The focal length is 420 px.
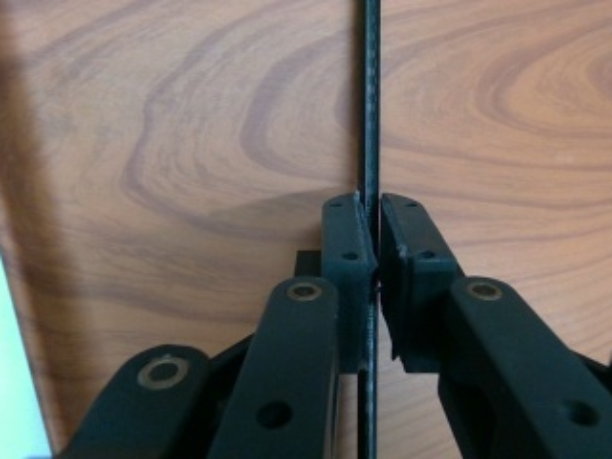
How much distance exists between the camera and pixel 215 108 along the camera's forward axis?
10.6 cm

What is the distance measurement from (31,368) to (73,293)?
0.061 feet

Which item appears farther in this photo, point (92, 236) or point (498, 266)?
point (498, 266)

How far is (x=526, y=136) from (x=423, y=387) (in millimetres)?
84

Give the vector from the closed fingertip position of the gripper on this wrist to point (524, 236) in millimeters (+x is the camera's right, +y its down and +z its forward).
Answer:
(49, 0, 14)

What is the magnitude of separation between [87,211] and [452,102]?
102mm

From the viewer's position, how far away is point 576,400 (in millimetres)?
47

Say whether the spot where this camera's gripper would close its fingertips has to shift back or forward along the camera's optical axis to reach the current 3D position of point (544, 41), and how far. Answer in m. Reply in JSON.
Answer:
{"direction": "forward", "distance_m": 0.019}

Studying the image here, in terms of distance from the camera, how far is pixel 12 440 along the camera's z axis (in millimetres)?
98

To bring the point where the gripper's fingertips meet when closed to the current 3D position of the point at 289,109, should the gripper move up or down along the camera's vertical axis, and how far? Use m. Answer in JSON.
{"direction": "up", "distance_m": 0.034}

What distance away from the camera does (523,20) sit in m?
0.13

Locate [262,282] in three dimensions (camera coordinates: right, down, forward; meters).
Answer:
(-0.011, 0.013, 0.107)

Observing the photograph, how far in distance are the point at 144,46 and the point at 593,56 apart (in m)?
0.14

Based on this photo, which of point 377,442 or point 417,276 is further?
point 377,442

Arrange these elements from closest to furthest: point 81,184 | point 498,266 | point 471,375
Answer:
point 471,375
point 81,184
point 498,266

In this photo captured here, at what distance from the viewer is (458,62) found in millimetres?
122

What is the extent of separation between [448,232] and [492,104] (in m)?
0.04

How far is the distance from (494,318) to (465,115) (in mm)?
79

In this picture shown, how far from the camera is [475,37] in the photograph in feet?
0.41

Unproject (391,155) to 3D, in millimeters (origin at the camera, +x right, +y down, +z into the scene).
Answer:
(24, -21, 116)

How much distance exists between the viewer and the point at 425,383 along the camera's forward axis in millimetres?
115

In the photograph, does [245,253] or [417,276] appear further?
[245,253]

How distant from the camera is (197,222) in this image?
105 millimetres

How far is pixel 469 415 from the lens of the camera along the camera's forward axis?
0.07 meters

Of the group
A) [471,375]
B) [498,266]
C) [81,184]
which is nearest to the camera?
[471,375]

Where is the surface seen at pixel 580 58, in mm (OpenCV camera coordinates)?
(93, -58, 132)

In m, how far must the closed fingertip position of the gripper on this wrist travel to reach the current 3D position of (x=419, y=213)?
0.02
